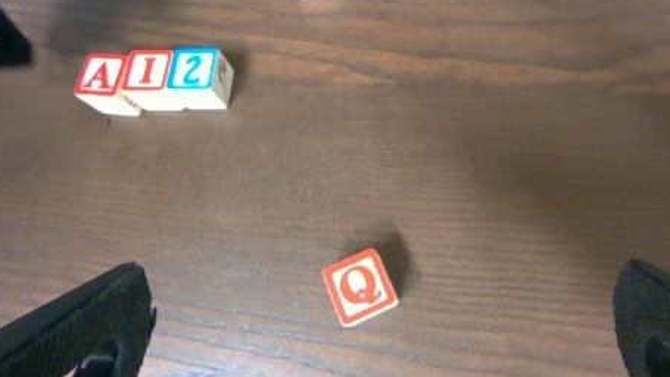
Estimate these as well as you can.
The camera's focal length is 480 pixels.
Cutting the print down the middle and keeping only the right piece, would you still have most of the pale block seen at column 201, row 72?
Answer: no
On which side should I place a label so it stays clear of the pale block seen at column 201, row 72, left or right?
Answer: right
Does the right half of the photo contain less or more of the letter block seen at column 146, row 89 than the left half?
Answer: less
